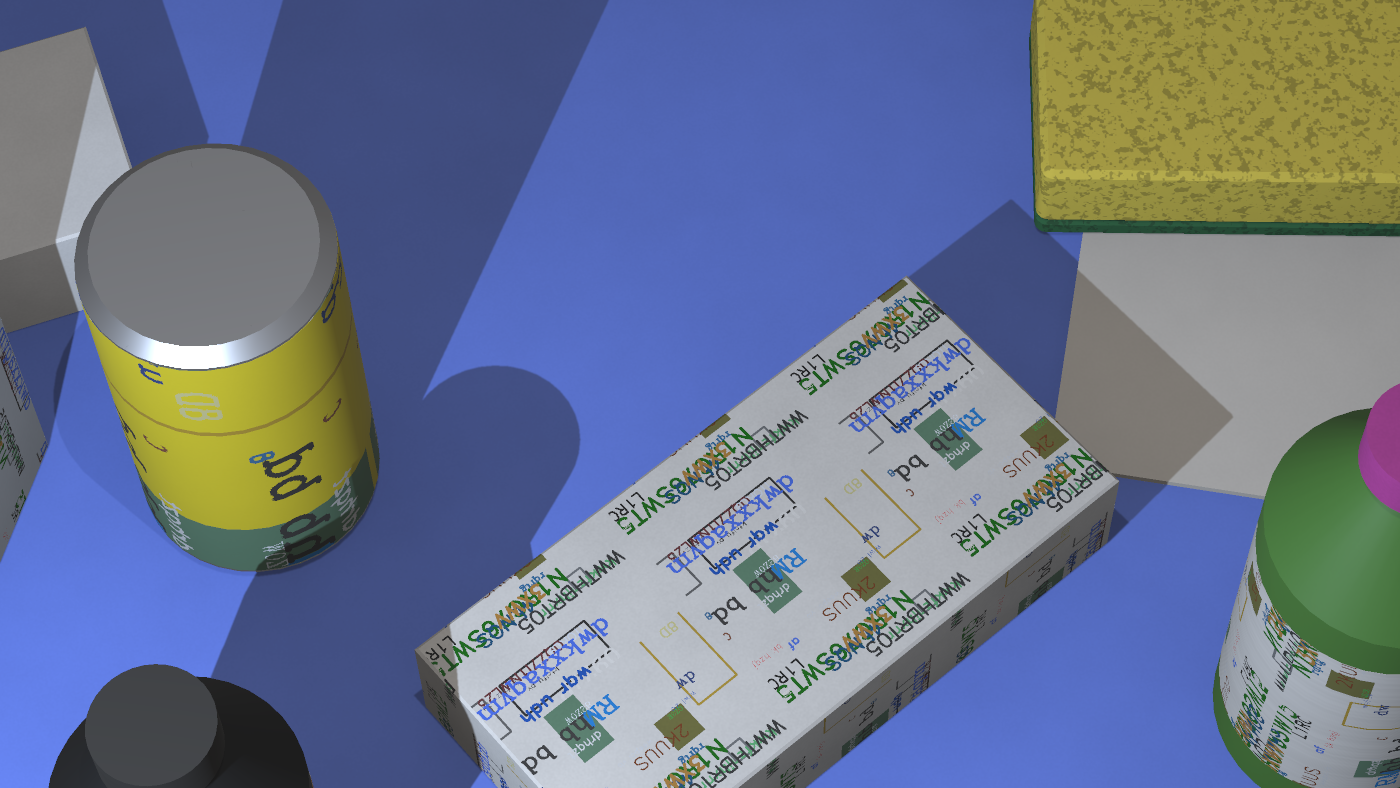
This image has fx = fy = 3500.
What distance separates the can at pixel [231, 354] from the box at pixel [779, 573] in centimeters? 15.9
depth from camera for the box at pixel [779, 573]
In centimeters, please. 92.1
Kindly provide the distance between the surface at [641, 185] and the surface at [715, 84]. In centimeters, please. 4.1
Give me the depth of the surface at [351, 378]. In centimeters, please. 91.7
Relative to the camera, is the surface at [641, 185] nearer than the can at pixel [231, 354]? No.
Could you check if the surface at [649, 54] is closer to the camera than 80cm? No.
